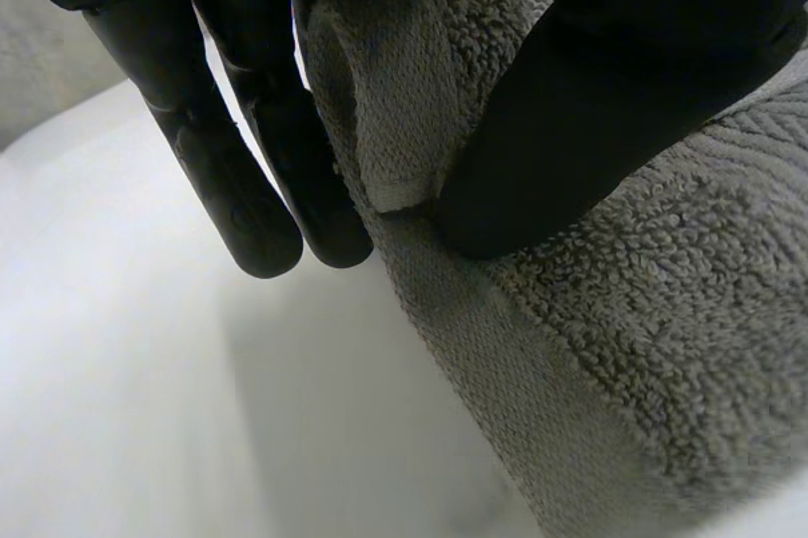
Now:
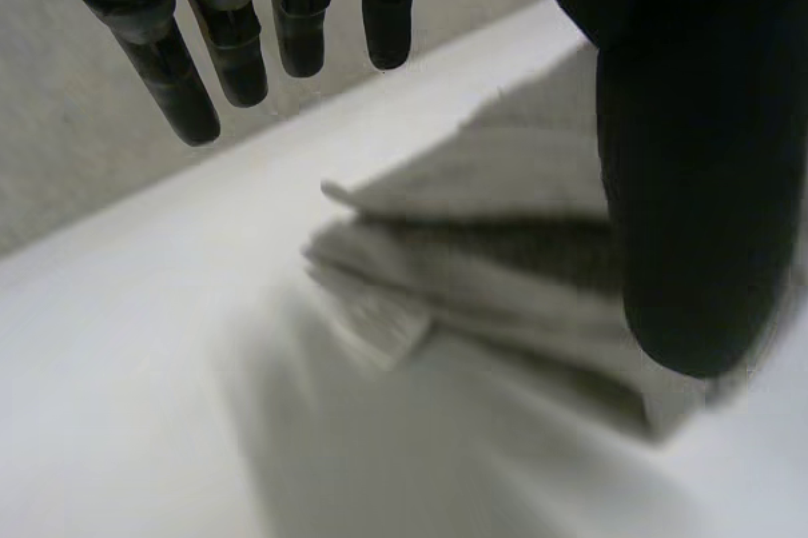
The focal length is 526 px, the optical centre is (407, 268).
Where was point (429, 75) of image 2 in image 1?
out of view
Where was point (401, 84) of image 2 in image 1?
out of view
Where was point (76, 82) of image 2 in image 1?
out of view
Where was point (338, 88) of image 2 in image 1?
out of view
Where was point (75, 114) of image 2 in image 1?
out of view
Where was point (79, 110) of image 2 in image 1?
out of view
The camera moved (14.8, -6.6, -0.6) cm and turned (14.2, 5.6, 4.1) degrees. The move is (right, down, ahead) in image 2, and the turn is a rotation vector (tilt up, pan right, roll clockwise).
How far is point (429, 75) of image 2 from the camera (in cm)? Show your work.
Same point in image 1: out of view, so can't triangulate
Depth by eye ≈ 66.7 cm
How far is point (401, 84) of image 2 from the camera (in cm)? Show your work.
Same point in image 1: out of view, so can't triangulate
Depth by eye ≈ 66.3 cm
